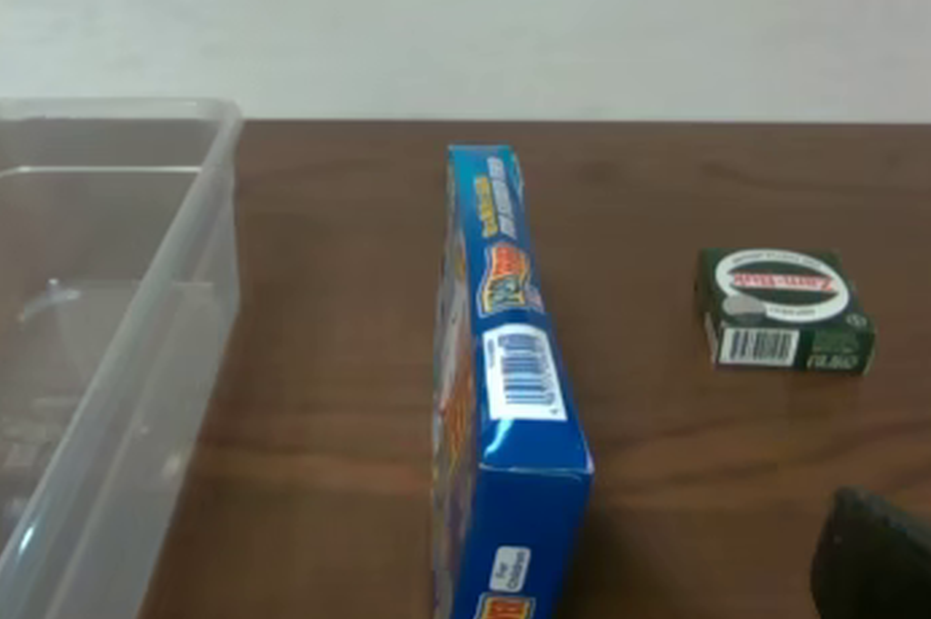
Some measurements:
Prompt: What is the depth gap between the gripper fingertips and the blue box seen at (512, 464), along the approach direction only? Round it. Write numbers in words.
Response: Nine centimetres.

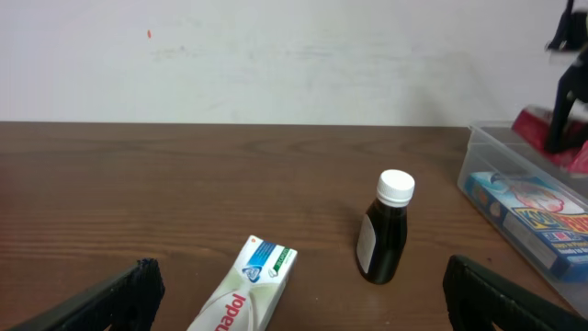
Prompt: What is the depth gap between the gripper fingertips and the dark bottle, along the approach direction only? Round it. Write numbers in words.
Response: Fourteen centimetres.

